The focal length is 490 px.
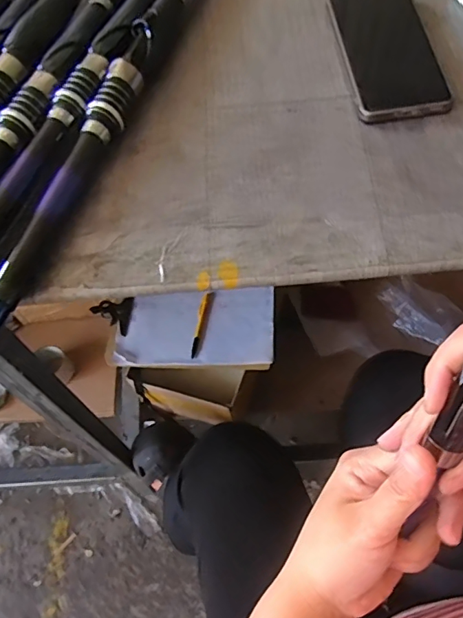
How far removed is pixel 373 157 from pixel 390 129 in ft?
0.113

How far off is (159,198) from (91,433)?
0.421 meters

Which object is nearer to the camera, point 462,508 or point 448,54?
point 462,508

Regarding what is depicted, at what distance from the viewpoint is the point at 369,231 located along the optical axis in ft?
1.178

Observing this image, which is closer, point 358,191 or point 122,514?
point 358,191

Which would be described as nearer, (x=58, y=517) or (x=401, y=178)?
(x=401, y=178)

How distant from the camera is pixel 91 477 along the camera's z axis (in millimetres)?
908

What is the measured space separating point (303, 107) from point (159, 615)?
929 millimetres

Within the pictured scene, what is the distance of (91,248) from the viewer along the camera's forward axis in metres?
0.378

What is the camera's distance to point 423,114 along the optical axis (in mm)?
414

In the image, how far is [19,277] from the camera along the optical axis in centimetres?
35.9

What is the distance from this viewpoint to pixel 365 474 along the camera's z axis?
9.76 inches

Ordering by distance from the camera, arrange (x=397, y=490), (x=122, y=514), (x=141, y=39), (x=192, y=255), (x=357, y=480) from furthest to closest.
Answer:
(x=122, y=514), (x=141, y=39), (x=192, y=255), (x=357, y=480), (x=397, y=490)

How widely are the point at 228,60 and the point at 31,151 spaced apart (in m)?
0.193

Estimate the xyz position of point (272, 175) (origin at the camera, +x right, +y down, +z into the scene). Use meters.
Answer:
(0.033, -0.098, 0.398)

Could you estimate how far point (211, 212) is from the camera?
38.4cm

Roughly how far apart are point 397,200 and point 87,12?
0.330m

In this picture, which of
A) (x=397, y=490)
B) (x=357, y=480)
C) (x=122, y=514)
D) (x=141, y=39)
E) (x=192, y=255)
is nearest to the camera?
(x=397, y=490)

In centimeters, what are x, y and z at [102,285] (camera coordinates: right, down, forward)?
(-9.0, -1.3, 35.8)

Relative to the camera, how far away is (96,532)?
101.1 cm

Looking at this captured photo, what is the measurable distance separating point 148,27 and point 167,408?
652mm

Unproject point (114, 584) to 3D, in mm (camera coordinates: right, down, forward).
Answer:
(-245, 575, 943)

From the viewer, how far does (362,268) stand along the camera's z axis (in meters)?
0.344
